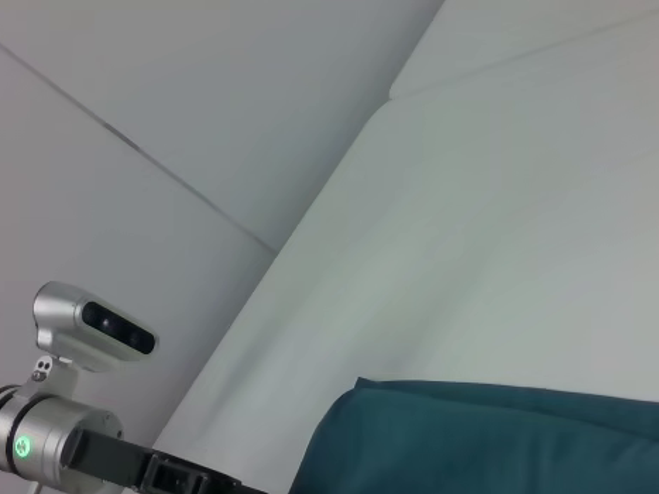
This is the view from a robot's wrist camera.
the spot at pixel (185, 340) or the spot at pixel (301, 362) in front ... spot at pixel (301, 362)
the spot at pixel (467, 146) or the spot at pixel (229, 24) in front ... spot at pixel (467, 146)
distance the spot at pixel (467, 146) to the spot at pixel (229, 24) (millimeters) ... 388
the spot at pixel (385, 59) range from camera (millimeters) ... 1063
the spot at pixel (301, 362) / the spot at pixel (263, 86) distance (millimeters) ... 400
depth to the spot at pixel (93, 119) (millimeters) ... 942
